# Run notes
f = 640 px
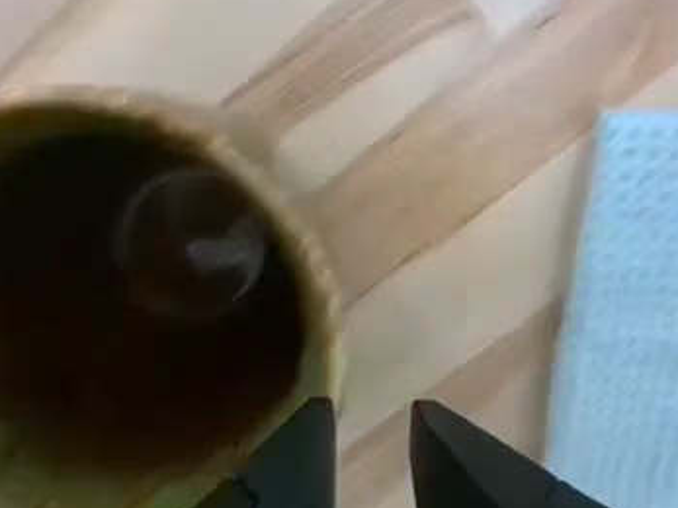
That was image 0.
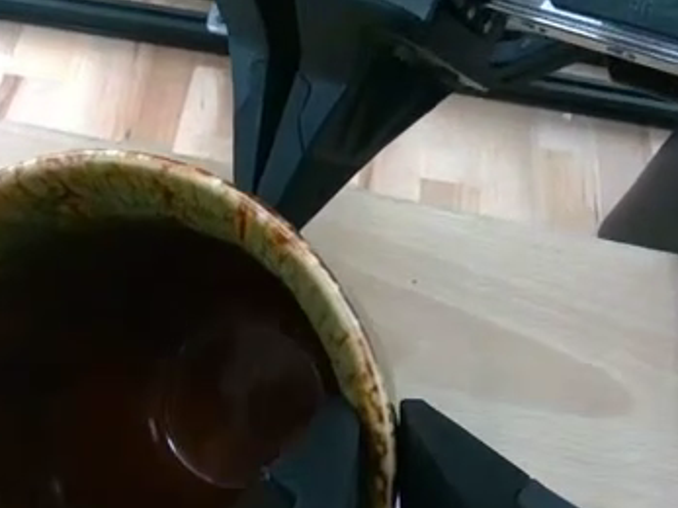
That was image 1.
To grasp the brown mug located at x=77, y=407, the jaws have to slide left.
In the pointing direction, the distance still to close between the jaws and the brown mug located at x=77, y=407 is 40 millimetres.
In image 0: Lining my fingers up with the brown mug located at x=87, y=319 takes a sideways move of 84 millimetres left.
